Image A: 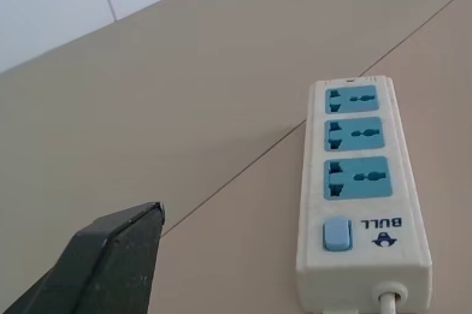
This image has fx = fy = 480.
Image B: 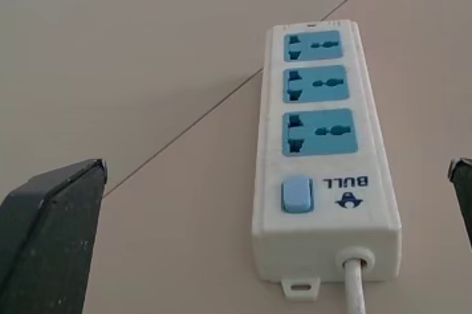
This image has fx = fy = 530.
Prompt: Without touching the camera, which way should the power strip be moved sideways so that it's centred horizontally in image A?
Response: left

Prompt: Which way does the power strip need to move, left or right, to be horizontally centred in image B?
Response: left

